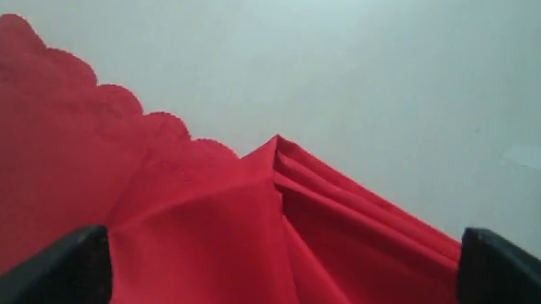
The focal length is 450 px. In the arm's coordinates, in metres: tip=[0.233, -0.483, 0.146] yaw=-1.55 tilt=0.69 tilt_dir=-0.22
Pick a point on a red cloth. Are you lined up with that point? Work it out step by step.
Red cloth: pixel (269, 270)
Where the gripper would land if lowered straight down: (242, 270)
Gap right in the picture ≈ 0.013 m
Gap up in the picture ≈ 0.000 m
Picture right, in the arm's axes = (cos(yaw), sin(yaw)) = (cos(-1.55), sin(-1.55)) = (0.021, -1.000)
Picture up, in the arm's axes = (-sin(yaw), cos(yaw)) = (1.000, 0.021)
Move = gap right × picture right + gap up × picture up = 0.013 × (0.021, -1.000) + 0.000 × (1.000, 0.021) = (0.000, -0.013) m
New position = tip + move = (0.233, -0.483) + (0.000, -0.013) = (0.233, -0.496) m
Distance to move = √(0.000² + (-0.013)²) = 0.013 m
Lined up (within 0.02 m)? 0.013 < 0.02, so yes
